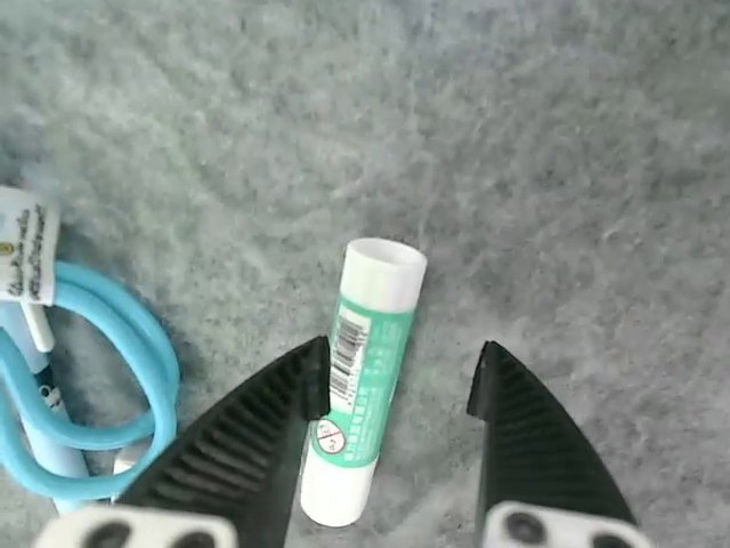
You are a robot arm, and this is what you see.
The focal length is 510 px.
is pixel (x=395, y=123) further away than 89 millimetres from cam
Yes.
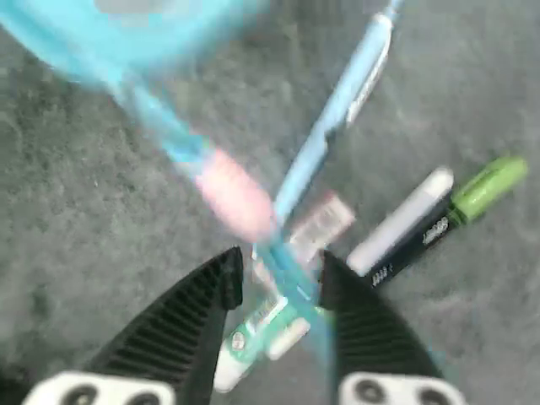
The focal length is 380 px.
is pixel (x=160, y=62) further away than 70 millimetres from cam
Yes.
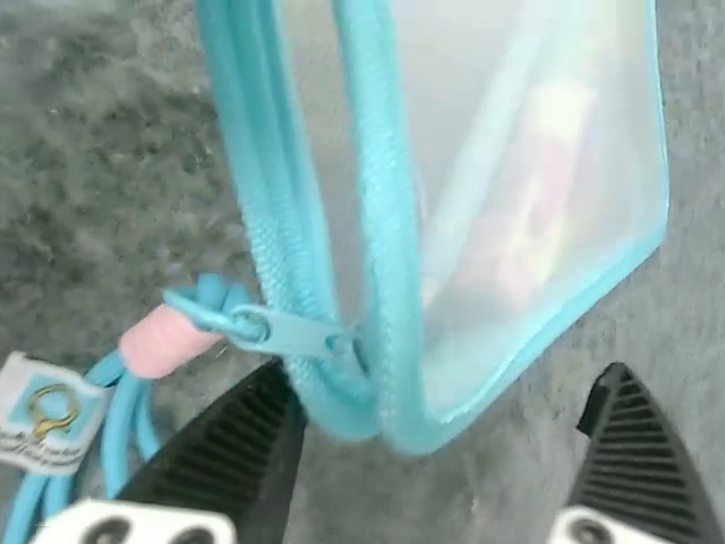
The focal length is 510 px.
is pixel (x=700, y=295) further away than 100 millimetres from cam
Yes.
